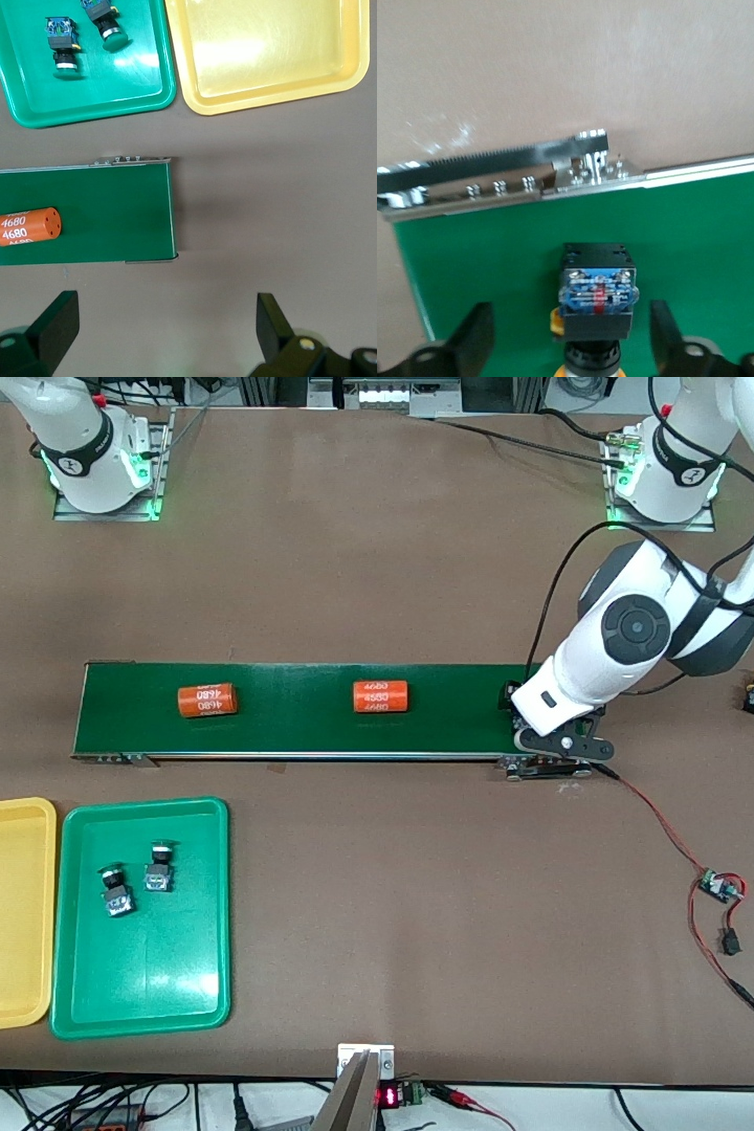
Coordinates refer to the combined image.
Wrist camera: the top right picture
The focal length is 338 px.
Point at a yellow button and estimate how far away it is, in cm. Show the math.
Position in the image: (557, 323)
Edges: (557, 307), (557, 334)
Size in the image = 334 - 307 = 27 px
True size ≈ 1.3 cm
Depth = focal length * true size / size in the image = 338 * 1.3 / 27 = 16.3 cm
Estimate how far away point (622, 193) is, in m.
0.173
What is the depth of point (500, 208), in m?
0.171
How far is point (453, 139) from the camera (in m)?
0.226
